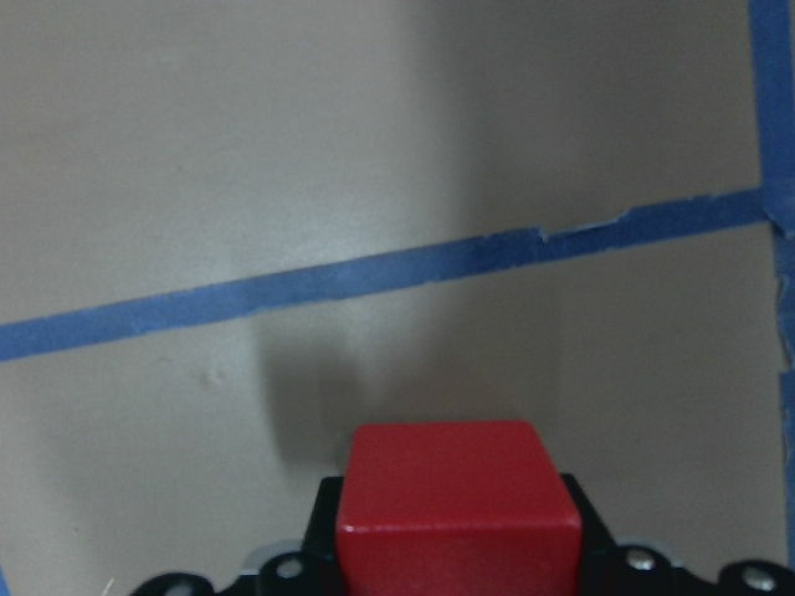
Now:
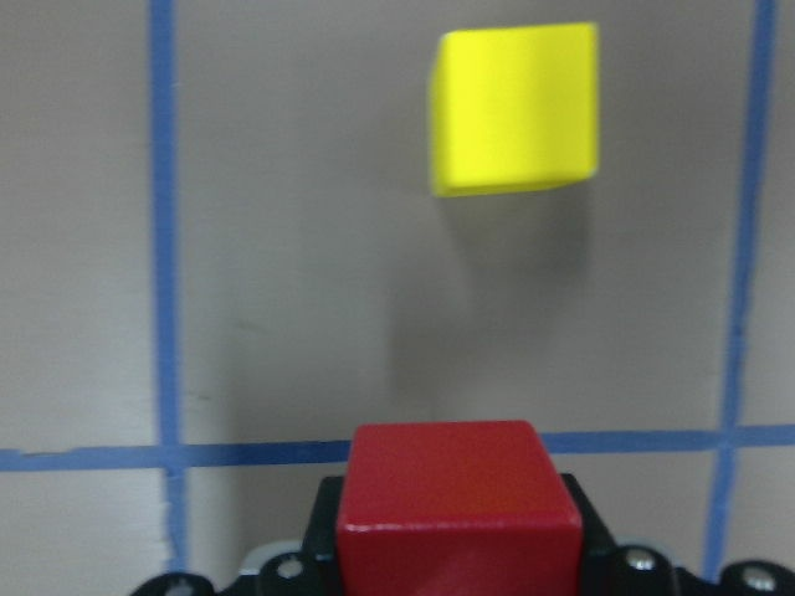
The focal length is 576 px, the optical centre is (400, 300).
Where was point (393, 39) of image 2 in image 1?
out of view
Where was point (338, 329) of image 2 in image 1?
out of view
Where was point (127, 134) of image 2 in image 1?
out of view
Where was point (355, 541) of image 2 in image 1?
moved
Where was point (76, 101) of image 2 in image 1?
out of view
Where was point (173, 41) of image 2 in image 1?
out of view
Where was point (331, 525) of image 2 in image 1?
on the gripper
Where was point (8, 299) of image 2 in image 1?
out of view
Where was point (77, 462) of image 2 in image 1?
[573, 242]
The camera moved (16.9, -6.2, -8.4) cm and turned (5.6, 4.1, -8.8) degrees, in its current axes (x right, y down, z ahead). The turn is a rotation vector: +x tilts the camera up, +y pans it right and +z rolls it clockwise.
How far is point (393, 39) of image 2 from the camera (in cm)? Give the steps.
Same point in image 1: out of view, so can't triangulate
Estimated depth ≈ 22.8 cm
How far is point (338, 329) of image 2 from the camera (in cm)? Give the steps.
Same point in image 1: out of view, so can't triangulate
Estimated depth ≈ 23.8 cm
